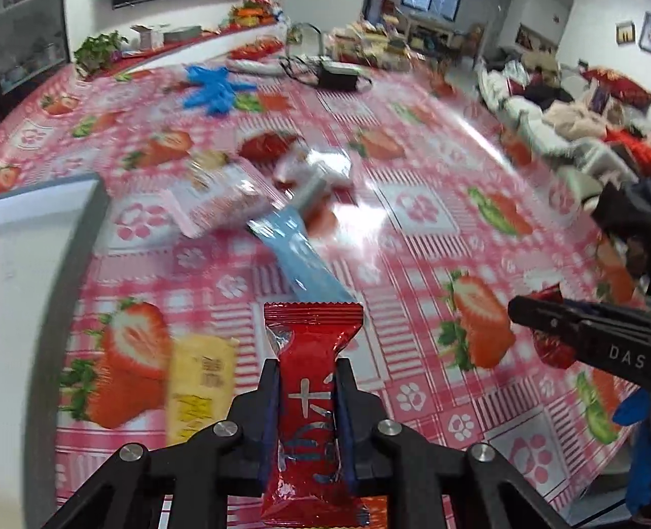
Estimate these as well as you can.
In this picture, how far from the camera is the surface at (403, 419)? 16.2 centimeters.
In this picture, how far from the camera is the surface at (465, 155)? 40.2 centimeters.
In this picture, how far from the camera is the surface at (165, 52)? 159.1 centimeters.
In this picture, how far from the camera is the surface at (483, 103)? 258.9 centimeters.
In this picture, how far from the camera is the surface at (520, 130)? 155.8 centimeters.
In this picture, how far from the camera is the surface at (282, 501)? 7.9 centimeters.
